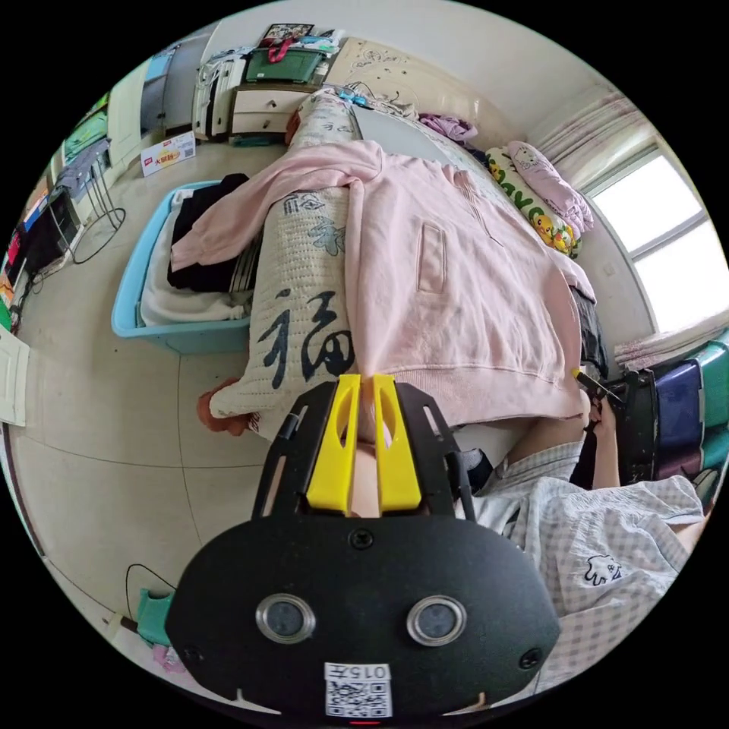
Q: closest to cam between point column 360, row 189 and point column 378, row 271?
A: That's point column 378, row 271.
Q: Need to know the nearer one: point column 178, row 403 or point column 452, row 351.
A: Should be point column 452, row 351.
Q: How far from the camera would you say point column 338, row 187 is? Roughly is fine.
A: Close to 32 cm.
